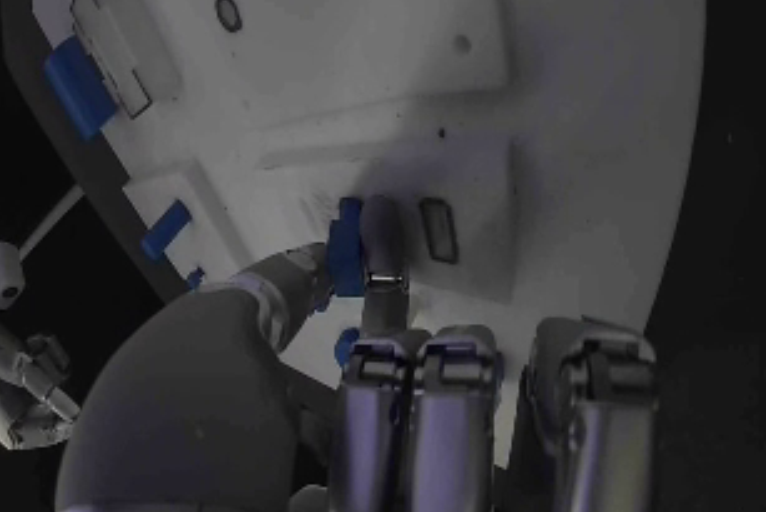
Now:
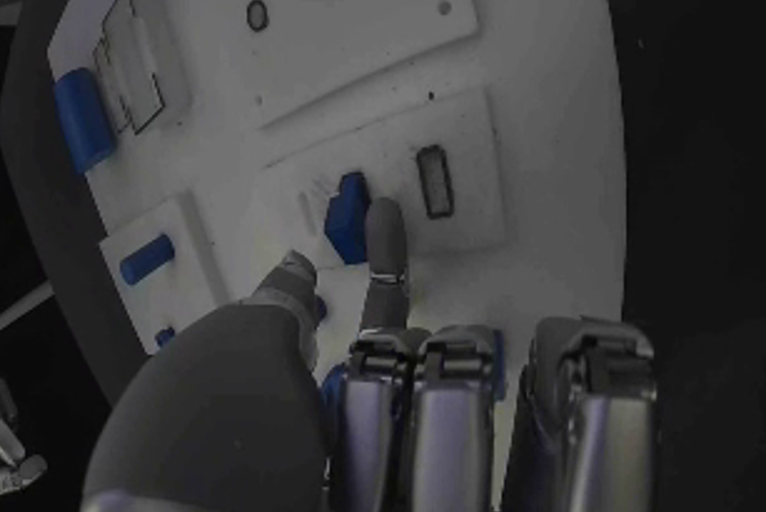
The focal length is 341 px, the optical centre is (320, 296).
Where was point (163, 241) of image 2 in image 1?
[179, 207]
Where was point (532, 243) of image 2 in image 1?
[543, 300]
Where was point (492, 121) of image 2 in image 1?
[513, 184]
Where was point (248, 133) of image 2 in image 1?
[243, 123]
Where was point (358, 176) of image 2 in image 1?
[357, 201]
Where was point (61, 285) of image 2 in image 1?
[98, 205]
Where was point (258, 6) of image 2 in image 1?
[227, 3]
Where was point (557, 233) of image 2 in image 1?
[571, 301]
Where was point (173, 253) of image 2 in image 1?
[191, 218]
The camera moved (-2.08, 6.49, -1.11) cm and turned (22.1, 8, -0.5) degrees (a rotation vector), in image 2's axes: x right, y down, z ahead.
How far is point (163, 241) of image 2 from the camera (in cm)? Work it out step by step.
Match in image 1: (179, 207)
Lens distortion: too large to triangulate
Estimated depth: about 22.0 cm
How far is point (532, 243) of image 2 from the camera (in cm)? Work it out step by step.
Match in image 1: (543, 300)
Lens distortion: too large to triangulate
Estimated depth: about 12.7 cm
